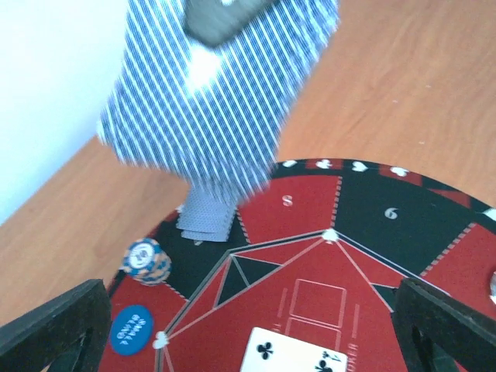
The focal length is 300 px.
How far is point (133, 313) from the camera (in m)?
0.326
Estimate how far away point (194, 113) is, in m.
0.117
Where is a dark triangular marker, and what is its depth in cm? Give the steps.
Location: (235, 284)
Endpoints: (223, 282), (243, 288)
Apparent span = √((243 − 223)² + (288 − 282)²) = 21 px
Actual span ≈ 2.3 cm
Distance = focal length × actual span / apparent span = 300 × 2.3 / 21 = 32.9 cm
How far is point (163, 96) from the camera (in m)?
0.114
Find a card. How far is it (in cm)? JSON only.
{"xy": [273, 352], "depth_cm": 27.1}
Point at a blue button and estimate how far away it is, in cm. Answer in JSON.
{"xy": [132, 328], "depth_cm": 31.6}
